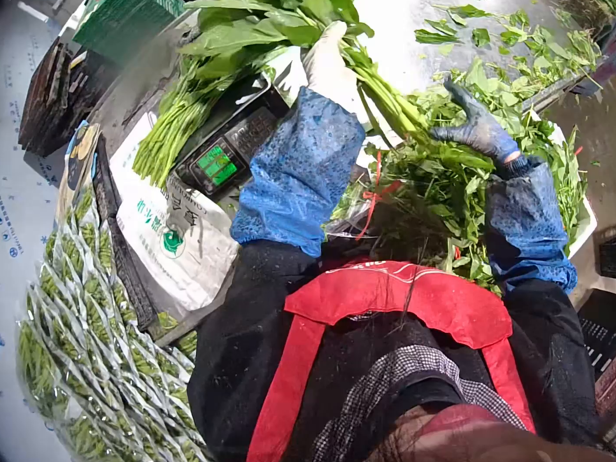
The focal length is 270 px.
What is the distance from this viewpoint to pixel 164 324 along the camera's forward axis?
76.0 cm

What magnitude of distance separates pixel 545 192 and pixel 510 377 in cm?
24.2

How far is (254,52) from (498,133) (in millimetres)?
333

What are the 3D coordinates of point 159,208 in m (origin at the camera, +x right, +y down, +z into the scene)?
(-0.474, -0.068, 0.757)

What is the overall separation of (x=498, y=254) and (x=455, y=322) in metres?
0.244

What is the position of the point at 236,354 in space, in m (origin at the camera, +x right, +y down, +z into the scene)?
(-0.056, 0.091, 0.181)

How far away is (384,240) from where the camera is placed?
62.8cm

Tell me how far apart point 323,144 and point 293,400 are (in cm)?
25.7

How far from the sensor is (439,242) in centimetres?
57.6

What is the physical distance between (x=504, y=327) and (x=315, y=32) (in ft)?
1.294

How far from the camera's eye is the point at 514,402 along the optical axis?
0.442 feet

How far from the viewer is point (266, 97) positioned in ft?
1.883

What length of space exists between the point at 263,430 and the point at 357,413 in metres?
0.067

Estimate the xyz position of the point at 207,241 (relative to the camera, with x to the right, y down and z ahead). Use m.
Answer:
(-0.278, 0.030, 0.704)

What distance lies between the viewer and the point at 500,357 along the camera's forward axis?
169 millimetres

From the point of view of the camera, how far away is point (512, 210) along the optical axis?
0.903 feet

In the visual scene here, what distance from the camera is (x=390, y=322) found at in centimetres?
24.4

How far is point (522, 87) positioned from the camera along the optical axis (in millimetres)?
493
